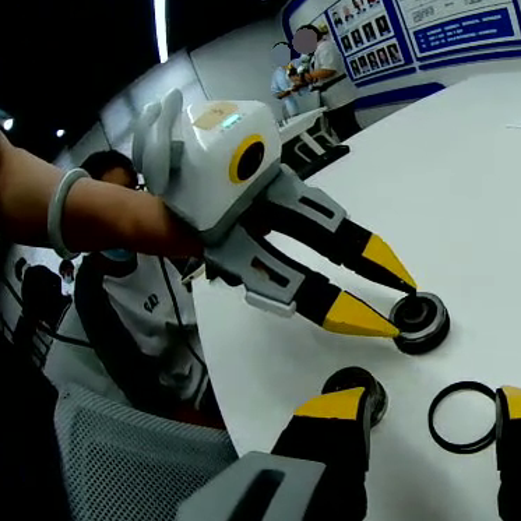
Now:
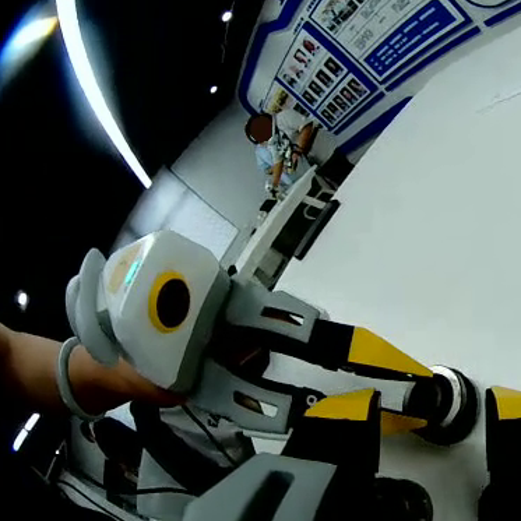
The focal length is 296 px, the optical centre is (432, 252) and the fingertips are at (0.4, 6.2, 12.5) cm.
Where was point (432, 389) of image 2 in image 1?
[419, 305]
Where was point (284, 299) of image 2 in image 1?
[320, 195]
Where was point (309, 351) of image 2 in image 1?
[329, 242]
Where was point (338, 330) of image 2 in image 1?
[359, 232]
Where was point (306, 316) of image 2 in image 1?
[336, 213]
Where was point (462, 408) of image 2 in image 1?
[436, 331]
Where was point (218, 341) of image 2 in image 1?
[252, 212]
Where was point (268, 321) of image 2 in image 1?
[304, 208]
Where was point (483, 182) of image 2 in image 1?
[496, 183]
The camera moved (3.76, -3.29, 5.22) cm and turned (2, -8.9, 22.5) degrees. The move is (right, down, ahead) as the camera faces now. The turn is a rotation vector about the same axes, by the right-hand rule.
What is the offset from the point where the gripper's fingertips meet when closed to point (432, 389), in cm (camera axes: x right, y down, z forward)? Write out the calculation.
In image 1: (419, 305)
Lens distortion: too large to triangulate
Depth by eye ≈ 14.5 cm
Right of the camera ≈ 0.0 cm
Down from the camera ≈ 7.2 cm
From the fingertips = (right, down, depth) - fingertips = (0.0, 7.2, 14.5) - (0.4, 6.2, 12.5) = (-0.4, 1.0, 2.0) cm
Would closing now pinch that exact spot? no
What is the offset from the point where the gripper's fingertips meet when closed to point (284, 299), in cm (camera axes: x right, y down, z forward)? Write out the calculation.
In image 1: (320, 195)
Lens distortion: too large to triangulate
Depth by eye ≈ 15.1 cm
Right of the camera ≈ -8.4 cm
Down from the camera ≈ 2.7 cm
From the fingertips = (right, down, depth) - fingertips = (-8.4, 2.7, 15.1) - (0.4, 6.2, 12.5) = (-8.8, -3.5, 2.6) cm
Would closing now pinch that exact spot? no
